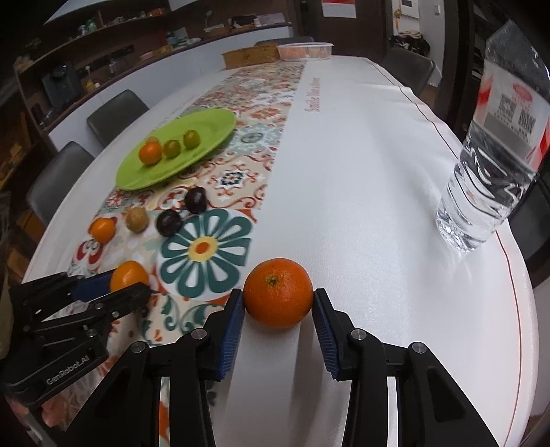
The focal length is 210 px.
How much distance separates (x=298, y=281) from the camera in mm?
112

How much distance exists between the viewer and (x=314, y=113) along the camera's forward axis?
30.1 centimetres

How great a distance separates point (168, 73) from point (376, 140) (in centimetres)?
171.4

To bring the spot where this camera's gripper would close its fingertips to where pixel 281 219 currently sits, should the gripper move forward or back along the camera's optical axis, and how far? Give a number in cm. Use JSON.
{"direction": "forward", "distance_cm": 5.5}

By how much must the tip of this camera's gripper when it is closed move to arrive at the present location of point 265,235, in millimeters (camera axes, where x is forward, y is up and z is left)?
(48, 37, 12)

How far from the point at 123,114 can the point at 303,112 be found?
1.123 meters

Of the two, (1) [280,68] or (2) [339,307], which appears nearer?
(2) [339,307]

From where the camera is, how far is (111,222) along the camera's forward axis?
0.676 ft

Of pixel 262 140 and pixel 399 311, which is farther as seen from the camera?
pixel 262 140

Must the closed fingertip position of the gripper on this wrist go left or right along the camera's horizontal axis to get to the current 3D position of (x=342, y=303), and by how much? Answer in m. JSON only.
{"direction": "right", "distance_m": 0.043}

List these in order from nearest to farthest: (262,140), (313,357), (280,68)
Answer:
(313,357) → (262,140) → (280,68)

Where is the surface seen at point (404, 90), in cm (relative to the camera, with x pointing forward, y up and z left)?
(36.8, 37.0, -31.7)

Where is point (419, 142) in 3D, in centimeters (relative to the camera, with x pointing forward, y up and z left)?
(23.3, 13.5, -20.3)

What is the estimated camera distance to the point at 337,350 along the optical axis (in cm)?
7.2

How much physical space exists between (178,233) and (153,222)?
0.047 meters

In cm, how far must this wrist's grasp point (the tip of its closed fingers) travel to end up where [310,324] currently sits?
2.9

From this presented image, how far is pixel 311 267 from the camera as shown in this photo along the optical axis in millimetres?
155

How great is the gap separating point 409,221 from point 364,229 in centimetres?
4.6

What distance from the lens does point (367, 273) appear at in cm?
14.5

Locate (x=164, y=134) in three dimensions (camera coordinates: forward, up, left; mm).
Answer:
(333, 197, 219)

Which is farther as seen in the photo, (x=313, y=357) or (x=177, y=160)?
(x=177, y=160)

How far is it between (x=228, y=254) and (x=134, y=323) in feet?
0.358

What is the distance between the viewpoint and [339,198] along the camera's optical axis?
0.620 ft

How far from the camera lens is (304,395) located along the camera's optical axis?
0.342ft

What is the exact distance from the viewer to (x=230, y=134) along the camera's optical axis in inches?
11.57

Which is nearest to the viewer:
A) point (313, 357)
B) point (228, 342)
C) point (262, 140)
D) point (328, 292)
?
point (228, 342)

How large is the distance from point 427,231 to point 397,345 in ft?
0.339
